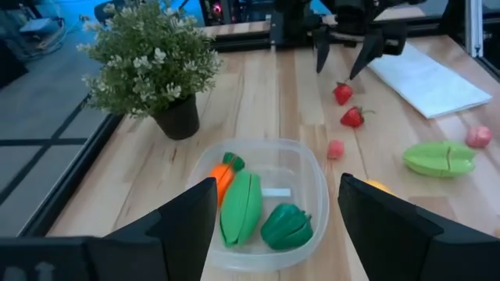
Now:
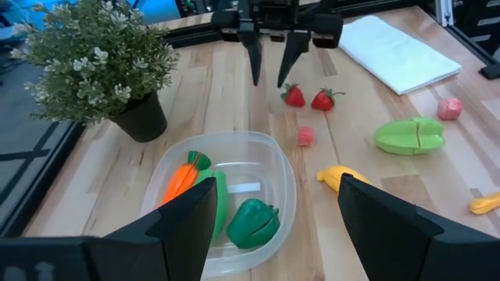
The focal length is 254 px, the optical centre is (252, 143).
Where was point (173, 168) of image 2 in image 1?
[209, 166]
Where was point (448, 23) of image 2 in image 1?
[477, 54]
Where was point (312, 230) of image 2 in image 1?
[340, 239]
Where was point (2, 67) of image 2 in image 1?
[30, 56]
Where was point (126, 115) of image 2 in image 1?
[166, 112]
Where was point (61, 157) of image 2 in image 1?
[97, 146]
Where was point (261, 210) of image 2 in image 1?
[295, 214]
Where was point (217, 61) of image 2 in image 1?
[249, 69]
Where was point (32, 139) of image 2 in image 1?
[52, 127]
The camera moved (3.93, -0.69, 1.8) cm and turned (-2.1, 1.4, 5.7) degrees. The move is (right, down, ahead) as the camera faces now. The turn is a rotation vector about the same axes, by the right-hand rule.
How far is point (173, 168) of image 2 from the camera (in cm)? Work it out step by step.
In image 1: (209, 166)
Lens distortion: small
Without the rotation = (209, 166) rotated by (2.1, -1.4, -5.7) degrees = (205, 161)
Shift in x = 205 − 173 = 32 px
Pixels from centre = 205 − 252 = -47 px
Depth = (focal length × move right − pixels from centre × move ahead) / shift = (254 × 3.93 − (-47) × 1.8) / 32 = (998.22 − (-84.6)) / 32 = 1082.82 / 32 = 33.8 cm
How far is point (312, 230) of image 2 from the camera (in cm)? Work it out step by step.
In image 1: (340, 239)
Lens distortion: small
Without the rotation = (340, 239) rotated by (2.1, -1.4, -5.7) degrees = (341, 219)
Shift in x = 341 − 312 = 29 px
Pixels from centre = 341 − 252 = 89 px
Depth = (focal length × move right − pixels from centre × move ahead) / shift = (254 × 3.93 − 89 × 1.8) / 29 = (998.22 − 160.2) / 29 = 838.02 / 29 = 28.9 cm
